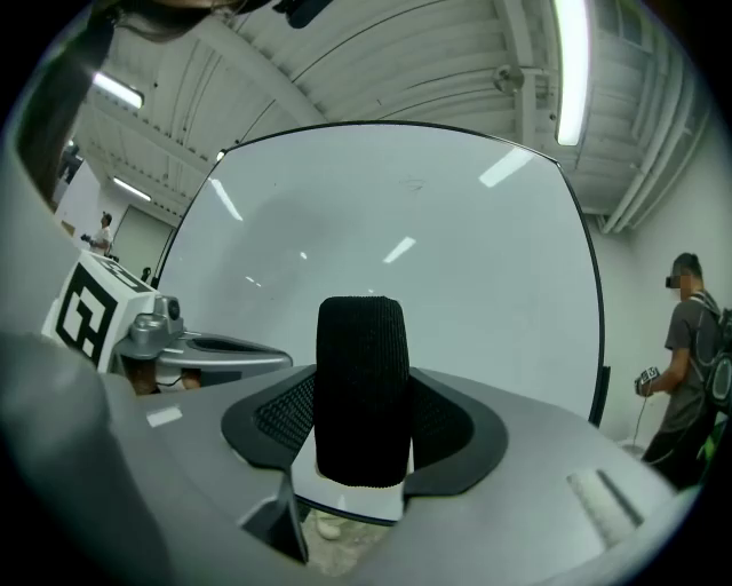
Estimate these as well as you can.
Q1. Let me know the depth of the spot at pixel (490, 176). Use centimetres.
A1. About 26.5 cm.

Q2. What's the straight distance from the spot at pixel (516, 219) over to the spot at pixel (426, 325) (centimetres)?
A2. Best guess: 25.9 cm.

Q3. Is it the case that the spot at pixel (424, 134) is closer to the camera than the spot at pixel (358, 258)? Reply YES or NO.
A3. NO

